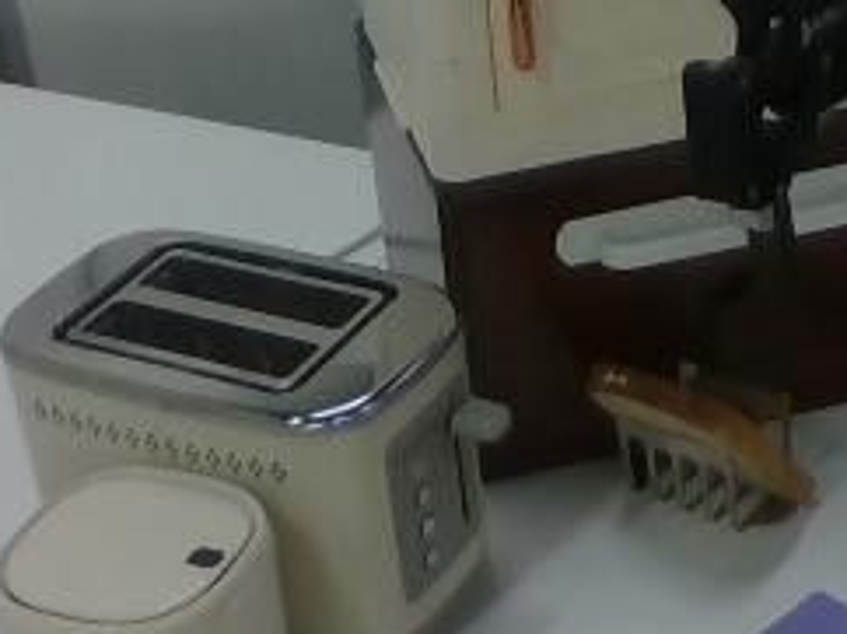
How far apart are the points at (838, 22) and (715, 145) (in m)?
0.08
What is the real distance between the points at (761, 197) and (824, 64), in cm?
6.1
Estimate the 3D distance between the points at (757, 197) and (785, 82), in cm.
5.0
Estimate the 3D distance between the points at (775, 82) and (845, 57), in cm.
4.4
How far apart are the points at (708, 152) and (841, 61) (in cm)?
7.5
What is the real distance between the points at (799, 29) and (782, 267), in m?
0.10
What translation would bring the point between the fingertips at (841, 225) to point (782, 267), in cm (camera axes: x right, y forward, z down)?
-3.1, -3.7, 2.0
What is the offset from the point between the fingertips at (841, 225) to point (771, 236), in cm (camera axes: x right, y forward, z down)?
-3.7, -4.5, 0.7
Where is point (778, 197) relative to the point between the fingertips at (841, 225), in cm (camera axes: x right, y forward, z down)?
-3.5, -5.5, -0.9
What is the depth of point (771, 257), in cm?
91.0
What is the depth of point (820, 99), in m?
0.90
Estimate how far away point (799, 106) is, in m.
0.89
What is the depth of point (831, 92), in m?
0.91
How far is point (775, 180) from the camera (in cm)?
89.3
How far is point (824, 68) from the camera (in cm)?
89.0
